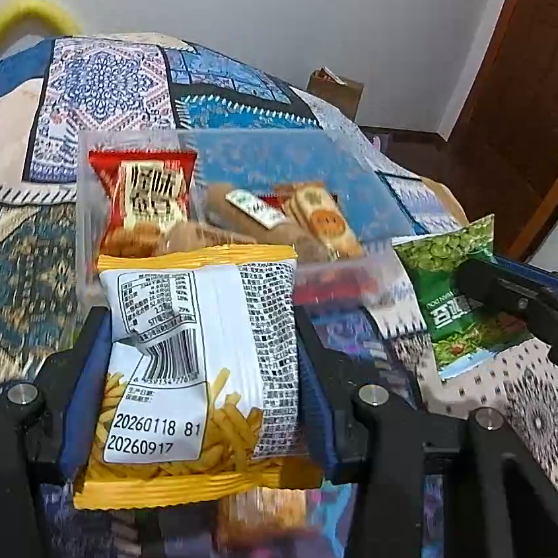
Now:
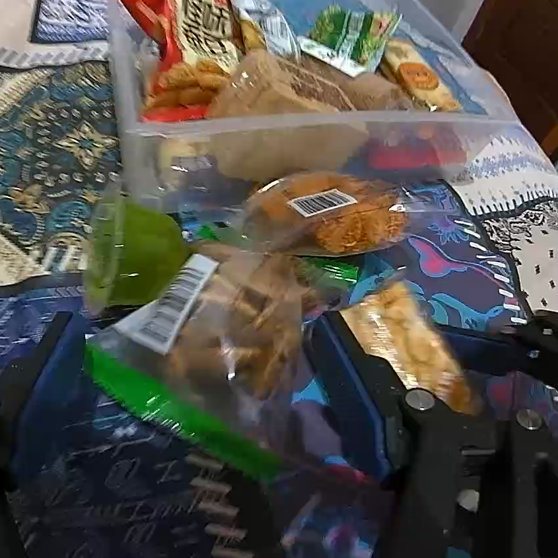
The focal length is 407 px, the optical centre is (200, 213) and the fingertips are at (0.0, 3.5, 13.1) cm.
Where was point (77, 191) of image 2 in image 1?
[51, 316]
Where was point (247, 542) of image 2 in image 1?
out of view
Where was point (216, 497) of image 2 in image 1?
[124, 538]
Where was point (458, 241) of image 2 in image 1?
[364, 362]
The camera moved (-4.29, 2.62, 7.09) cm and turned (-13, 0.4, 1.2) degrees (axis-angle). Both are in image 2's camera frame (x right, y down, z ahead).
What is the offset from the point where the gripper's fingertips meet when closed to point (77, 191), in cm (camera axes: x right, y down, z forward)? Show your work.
In image 1: (51, 316)
Lens distortion: too large to triangulate
Depth by eye ≈ 22.0 cm
Right of the camera ≈ -6.9 cm
Down from the camera ≈ -1.2 cm
From the fingertips = (right, down, depth) - fingertips = (-6.9, -1.2, 22.0) - (0.0, 3.5, 13.1) = (-6.9, -4.7, 8.9) cm
Between the fingers? no
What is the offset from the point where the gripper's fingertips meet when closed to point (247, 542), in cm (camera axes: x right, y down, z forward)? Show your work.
In image 1: out of view, so can't triangulate
Depth by eye ≈ 11.3 cm
Right of the camera ≈ 1.8 cm
Down from the camera ≈ 12.2 cm
From the fingertips = (right, down, depth) - fingertips = (1.8, 12.2, 11.3) - (0.0, 3.5, 13.1) = (1.8, 8.7, -1.8) cm
Between the fingers? no
